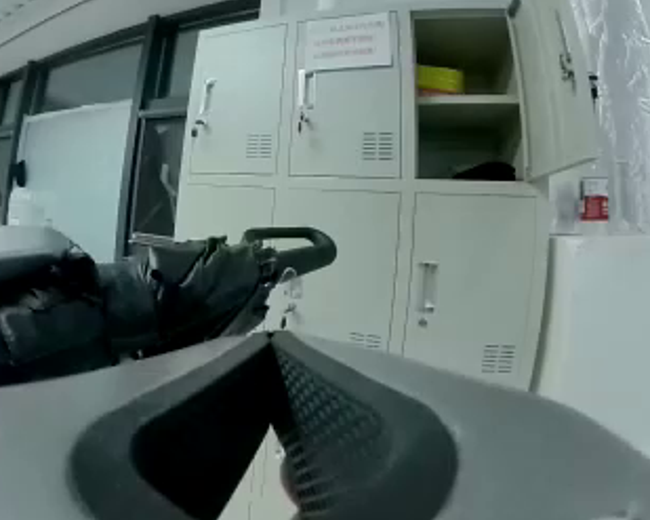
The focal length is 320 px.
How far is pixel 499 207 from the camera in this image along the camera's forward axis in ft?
2.064

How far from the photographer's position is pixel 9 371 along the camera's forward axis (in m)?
0.109

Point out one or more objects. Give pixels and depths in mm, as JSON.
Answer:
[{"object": "umbrella", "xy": [156, 281], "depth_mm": 170}]

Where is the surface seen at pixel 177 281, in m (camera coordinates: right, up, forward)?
(-0.086, -0.015, 0.178)

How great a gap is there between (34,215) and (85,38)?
4.985 ft

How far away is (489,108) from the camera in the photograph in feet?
2.251

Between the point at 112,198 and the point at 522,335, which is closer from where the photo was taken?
the point at 522,335

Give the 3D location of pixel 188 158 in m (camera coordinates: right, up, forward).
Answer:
(-0.363, 0.261, 0.763)

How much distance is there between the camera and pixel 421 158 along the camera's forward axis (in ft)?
3.156

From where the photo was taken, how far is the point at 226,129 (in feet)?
2.400

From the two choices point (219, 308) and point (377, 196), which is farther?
point (377, 196)

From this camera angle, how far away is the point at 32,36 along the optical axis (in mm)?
1424

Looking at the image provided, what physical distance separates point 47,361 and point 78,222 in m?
2.264

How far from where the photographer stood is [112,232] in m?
1.703

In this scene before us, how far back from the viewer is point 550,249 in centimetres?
65.1

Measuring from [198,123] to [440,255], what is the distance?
2.224ft

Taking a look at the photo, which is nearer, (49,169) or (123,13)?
(123,13)

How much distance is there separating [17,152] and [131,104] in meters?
1.492
